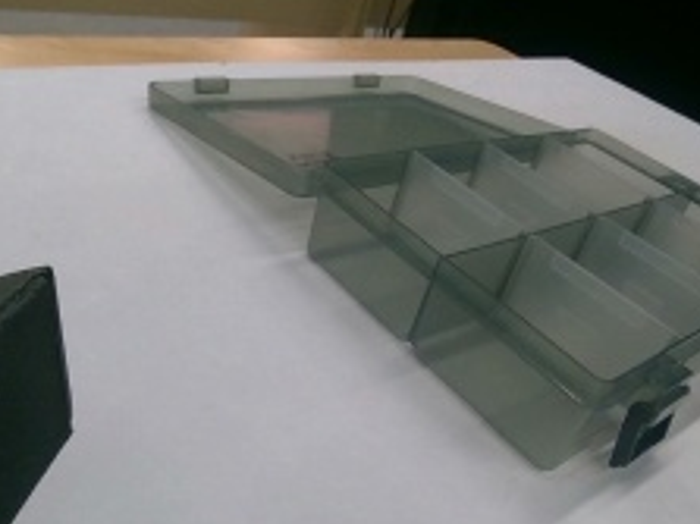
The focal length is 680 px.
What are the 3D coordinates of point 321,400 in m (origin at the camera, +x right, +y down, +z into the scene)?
(-0.009, 0.044, 0.214)

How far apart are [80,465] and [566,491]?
0.466ft

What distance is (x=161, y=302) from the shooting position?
0.23m

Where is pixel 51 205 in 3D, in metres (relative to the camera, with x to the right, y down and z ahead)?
(-0.117, -0.022, 0.264)

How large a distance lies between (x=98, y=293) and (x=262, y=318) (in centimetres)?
5.6

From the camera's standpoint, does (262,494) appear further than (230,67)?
No

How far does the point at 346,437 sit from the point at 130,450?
0.06m

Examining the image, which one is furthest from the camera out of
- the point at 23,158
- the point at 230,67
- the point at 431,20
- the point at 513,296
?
the point at 431,20

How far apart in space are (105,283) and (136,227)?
0.04 m

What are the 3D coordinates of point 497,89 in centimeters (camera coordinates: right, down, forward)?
(11.5, -13.5, 54.1)

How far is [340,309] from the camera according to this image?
25.5cm

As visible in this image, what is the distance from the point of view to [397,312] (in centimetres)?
24.4

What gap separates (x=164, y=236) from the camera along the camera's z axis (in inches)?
10.42

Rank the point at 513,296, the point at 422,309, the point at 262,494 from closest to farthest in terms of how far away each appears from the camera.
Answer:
the point at 262,494 < the point at 422,309 < the point at 513,296

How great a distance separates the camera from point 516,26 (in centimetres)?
134.7

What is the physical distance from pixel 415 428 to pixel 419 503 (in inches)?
1.11

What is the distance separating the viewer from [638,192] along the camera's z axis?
1.030 feet

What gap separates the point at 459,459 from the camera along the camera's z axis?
0.21 metres

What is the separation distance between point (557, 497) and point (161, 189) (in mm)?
197

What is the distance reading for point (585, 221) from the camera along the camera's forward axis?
0.908 ft

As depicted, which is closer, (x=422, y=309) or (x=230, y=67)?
(x=422, y=309)

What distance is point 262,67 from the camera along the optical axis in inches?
17.67

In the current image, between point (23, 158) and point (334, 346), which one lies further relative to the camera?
point (23, 158)
